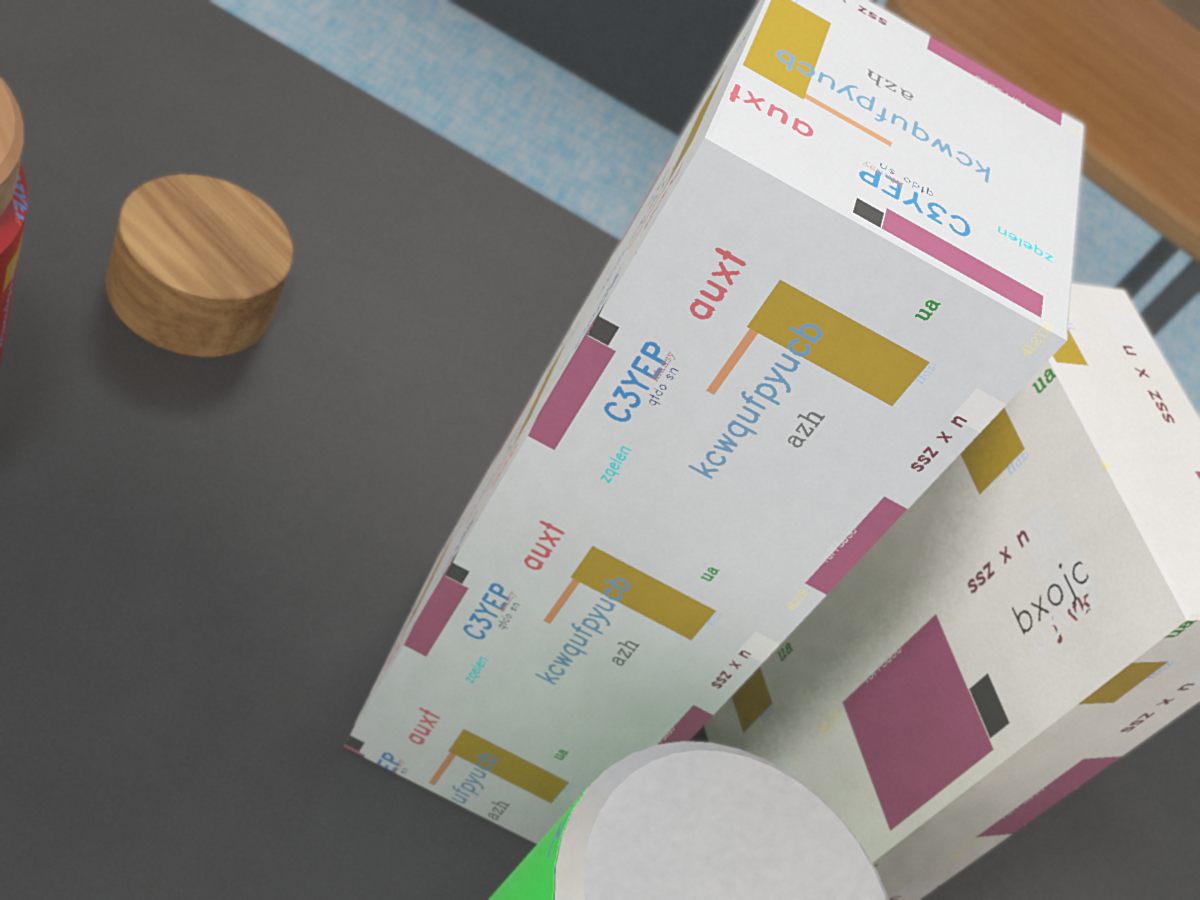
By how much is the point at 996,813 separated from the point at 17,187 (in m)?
0.271

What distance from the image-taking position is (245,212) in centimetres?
45.9

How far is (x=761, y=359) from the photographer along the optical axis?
266 mm

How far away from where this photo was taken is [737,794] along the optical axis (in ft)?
0.969

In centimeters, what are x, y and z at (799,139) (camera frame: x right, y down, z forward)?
(3.4, -5.2, 24.9)

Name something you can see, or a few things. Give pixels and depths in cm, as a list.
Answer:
- box (737, 405): 27.5 cm

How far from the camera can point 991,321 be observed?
0.247 metres

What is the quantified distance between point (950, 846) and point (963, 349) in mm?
171

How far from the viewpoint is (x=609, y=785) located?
0.938 feet

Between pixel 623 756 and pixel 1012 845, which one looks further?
pixel 1012 845

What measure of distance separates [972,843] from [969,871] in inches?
3.16

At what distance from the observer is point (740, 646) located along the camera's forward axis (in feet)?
1.048

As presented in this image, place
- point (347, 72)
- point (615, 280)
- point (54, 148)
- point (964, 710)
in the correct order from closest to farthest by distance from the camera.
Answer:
point (615, 280) → point (964, 710) → point (54, 148) → point (347, 72)

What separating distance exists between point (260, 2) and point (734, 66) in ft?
5.475

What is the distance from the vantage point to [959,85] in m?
0.284

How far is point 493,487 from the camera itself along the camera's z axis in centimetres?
32.4

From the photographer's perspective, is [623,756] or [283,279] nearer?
[623,756]

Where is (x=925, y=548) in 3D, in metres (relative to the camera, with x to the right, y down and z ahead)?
(0.078, 0.024, 0.356)
